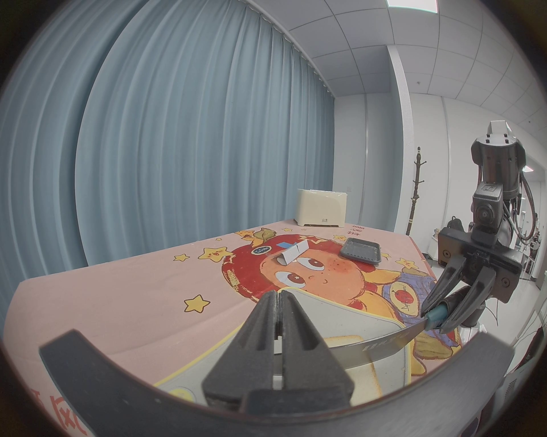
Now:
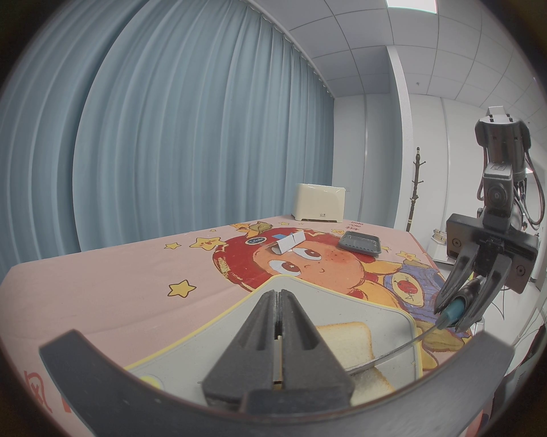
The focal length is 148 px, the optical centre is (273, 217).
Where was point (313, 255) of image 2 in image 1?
[317, 265]
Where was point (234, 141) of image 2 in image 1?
[235, 145]
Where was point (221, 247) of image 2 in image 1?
[229, 258]
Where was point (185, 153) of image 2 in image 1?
[187, 158]
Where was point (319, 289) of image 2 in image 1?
[323, 301]
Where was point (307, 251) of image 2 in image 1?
[310, 261]
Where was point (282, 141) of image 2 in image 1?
[283, 143]
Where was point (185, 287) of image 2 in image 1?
[199, 302]
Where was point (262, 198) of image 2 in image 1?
[264, 201]
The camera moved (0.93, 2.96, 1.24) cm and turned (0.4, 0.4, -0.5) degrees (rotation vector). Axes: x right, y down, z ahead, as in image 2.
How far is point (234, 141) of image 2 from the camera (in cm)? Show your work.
Same point in image 1: (235, 145)
Lens distortion: too large to triangulate
Estimated depth ≈ 98.4 cm
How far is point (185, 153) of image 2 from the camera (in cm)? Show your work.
Same point in image 1: (187, 158)
Lens distortion: too large to triangulate
Estimated depth ≈ 73.6 cm
